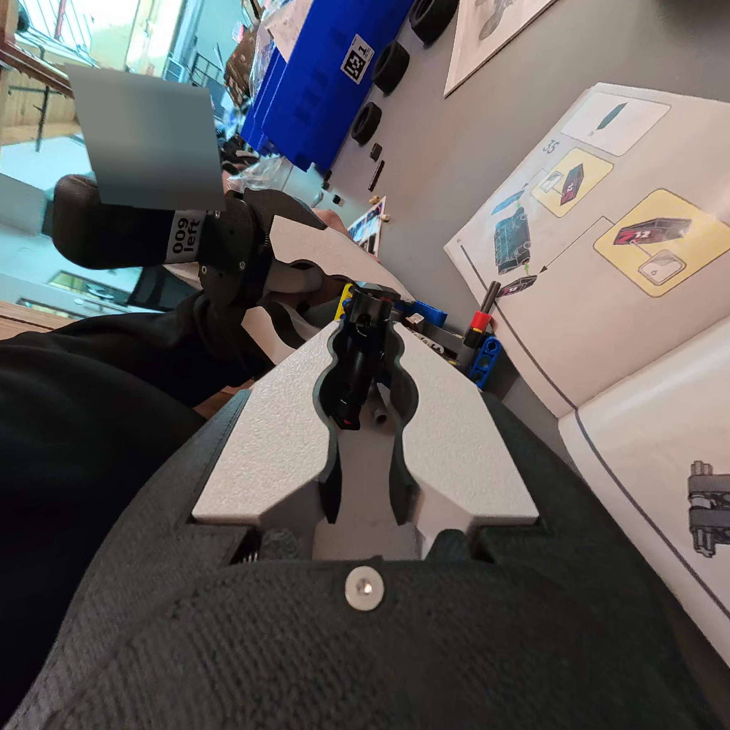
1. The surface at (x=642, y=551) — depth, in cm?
9.7 centimetres
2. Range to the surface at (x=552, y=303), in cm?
13.7 centimetres
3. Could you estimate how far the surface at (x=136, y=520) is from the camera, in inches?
2.5 inches
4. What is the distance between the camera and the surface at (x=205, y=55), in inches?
170.5 inches
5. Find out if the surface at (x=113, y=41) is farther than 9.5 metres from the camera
no
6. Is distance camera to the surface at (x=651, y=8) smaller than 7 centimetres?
no
